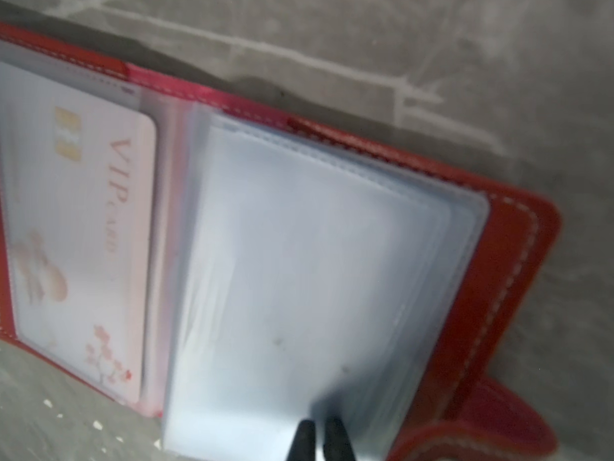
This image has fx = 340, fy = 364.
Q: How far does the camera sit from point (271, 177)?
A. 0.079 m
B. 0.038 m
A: A
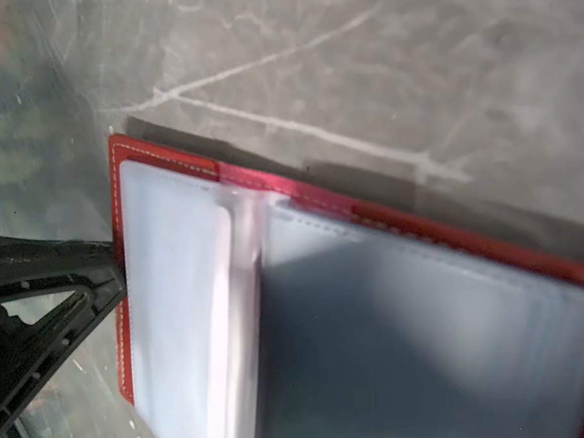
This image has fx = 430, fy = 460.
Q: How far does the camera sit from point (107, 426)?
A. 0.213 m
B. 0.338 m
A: A
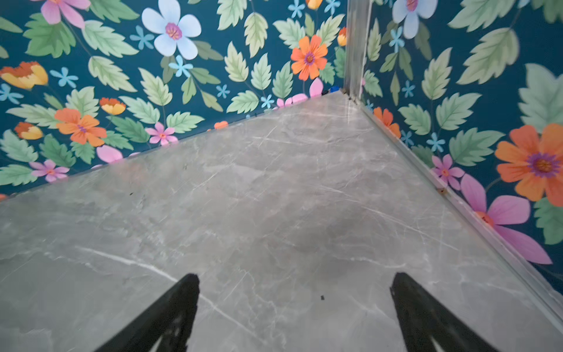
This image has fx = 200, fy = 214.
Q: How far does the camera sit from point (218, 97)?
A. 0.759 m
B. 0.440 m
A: B
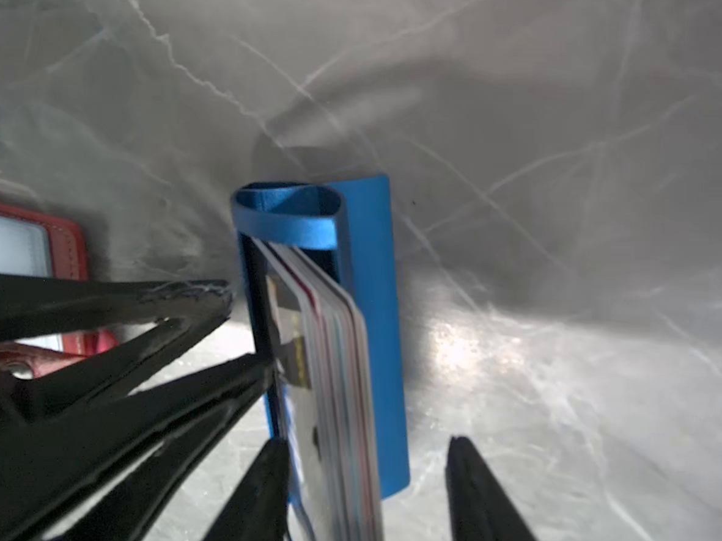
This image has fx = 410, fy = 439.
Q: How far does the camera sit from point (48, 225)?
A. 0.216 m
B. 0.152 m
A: B
